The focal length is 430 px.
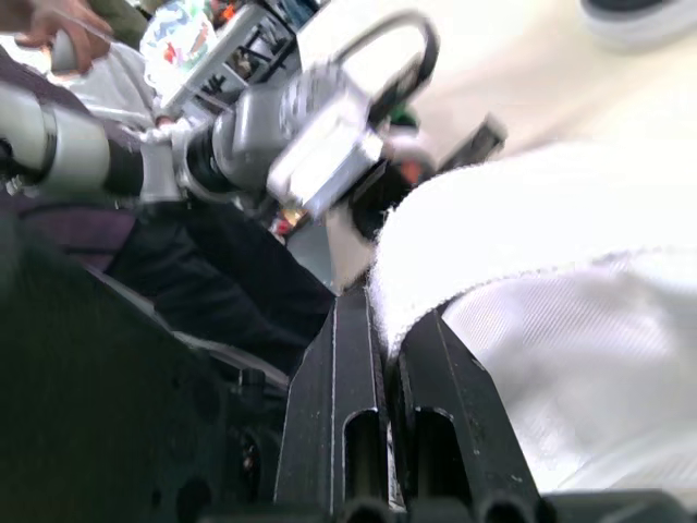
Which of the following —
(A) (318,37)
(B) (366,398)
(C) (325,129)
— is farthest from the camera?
(A) (318,37)

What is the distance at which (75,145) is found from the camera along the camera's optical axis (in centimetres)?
29.3

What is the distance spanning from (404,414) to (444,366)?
0.033 feet

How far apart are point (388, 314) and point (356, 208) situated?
0.490 ft

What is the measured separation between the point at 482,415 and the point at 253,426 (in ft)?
1.03

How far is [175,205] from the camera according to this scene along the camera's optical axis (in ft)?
1.18

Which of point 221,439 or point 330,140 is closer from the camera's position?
point 330,140

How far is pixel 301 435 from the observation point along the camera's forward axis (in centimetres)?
6.1

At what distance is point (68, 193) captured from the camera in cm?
30.8

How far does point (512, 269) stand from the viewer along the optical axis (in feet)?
0.22

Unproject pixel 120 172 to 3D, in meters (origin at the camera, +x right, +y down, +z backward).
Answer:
(-0.179, -0.074, -0.326)

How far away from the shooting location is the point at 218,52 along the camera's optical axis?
1.20 m

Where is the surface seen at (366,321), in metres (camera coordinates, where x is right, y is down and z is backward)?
(0.003, 0.010, -0.074)

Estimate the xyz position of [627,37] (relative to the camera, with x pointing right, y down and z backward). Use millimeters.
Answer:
(183, -152, -274)

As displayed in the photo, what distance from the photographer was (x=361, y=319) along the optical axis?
0.245ft

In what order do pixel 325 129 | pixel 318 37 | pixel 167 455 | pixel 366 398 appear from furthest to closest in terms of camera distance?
pixel 318 37
pixel 167 455
pixel 325 129
pixel 366 398

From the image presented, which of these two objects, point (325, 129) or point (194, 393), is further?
point (194, 393)

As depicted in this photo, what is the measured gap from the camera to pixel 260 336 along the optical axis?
0.85 meters

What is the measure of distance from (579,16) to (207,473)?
1.427ft

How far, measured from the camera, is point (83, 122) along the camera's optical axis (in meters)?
0.30

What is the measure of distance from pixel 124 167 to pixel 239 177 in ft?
0.32

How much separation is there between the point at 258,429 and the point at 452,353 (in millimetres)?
314

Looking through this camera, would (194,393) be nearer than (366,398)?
No
